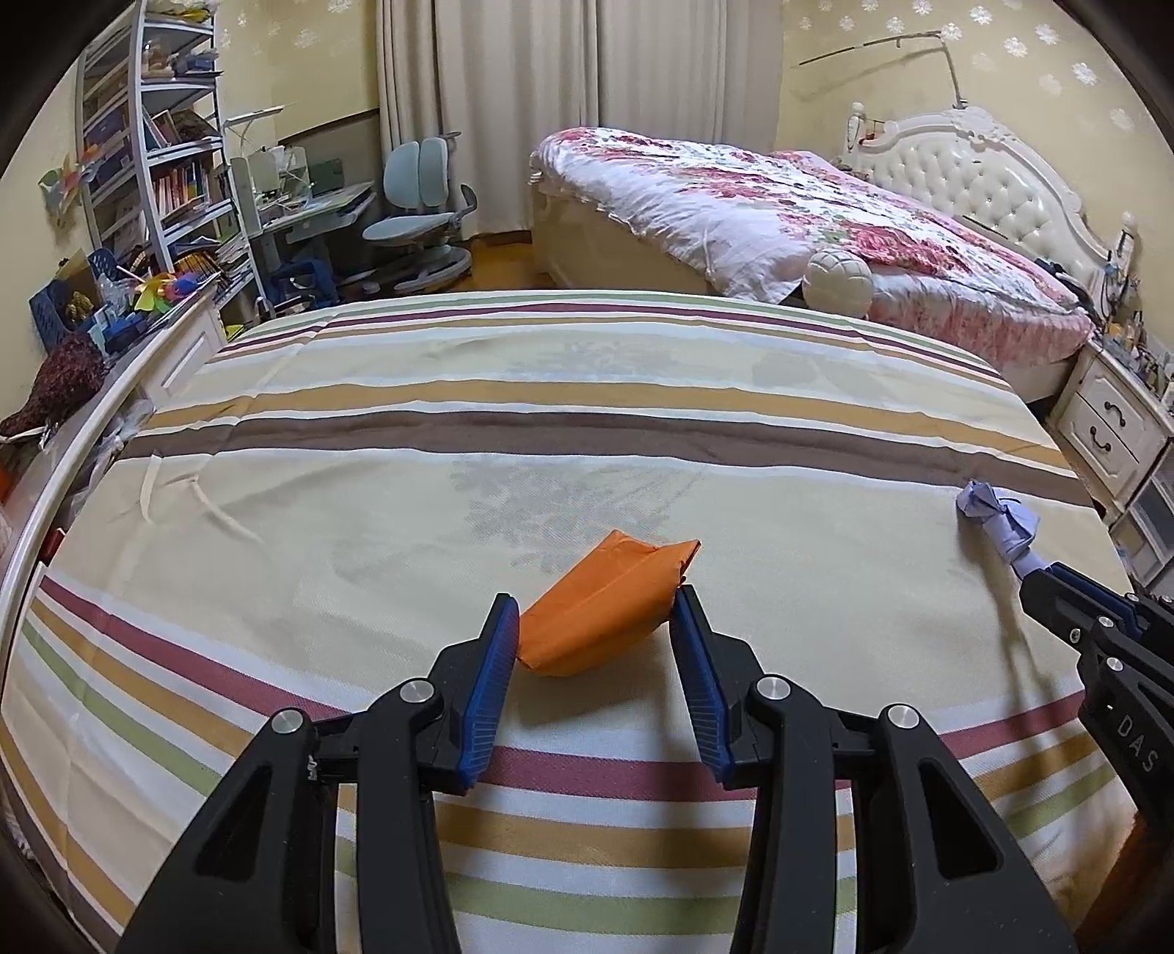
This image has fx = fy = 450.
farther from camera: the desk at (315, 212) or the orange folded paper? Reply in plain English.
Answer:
It would be the desk.
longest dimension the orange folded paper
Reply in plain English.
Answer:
That's around 52 mm.
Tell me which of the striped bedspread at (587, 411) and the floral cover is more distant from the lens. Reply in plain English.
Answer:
It's the floral cover.
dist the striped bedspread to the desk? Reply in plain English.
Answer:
approx 1883 mm
